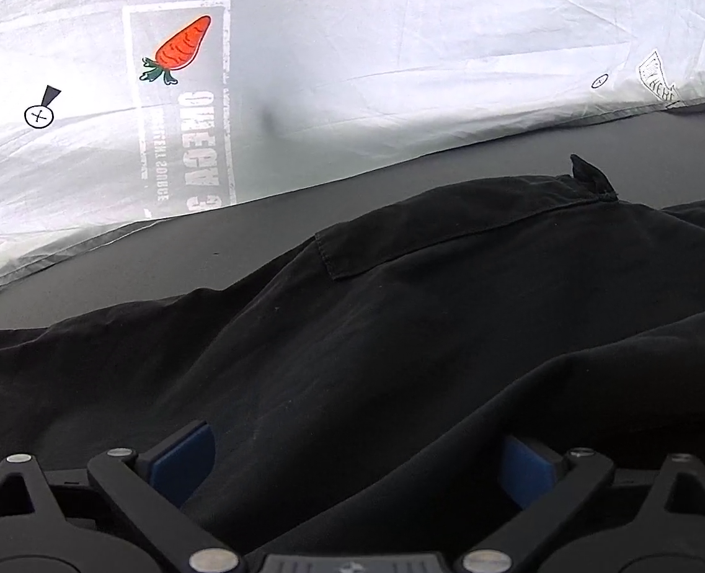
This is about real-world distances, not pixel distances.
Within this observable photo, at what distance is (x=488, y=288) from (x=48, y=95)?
0.37 meters

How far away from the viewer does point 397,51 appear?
1.200 feet

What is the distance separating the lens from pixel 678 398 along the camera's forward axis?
0.13 metres

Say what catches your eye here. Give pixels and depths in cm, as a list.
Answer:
- black trousers [413,314]: 21.5 cm

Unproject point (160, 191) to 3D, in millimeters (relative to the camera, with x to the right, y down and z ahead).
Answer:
(-172, -88, 381)

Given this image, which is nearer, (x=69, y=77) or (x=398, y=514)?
(x=398, y=514)

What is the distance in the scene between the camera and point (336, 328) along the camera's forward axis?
0.718 feet

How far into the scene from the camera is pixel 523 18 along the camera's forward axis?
37.0 centimetres

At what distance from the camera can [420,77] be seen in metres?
0.39

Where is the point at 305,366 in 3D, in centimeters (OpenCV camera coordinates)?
(-2.2, 3.7, 20.8)

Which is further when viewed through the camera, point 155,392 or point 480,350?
point 155,392

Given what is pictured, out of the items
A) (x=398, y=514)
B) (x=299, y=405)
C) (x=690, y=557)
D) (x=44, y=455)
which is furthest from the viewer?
(x=44, y=455)

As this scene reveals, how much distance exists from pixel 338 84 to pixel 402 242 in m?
0.20

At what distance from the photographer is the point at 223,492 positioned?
0.16 metres

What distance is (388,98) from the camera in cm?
40.1

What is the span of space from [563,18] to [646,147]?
0.563 ft

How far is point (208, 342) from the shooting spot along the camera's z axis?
0.833 feet

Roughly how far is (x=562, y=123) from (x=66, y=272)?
0.56 metres
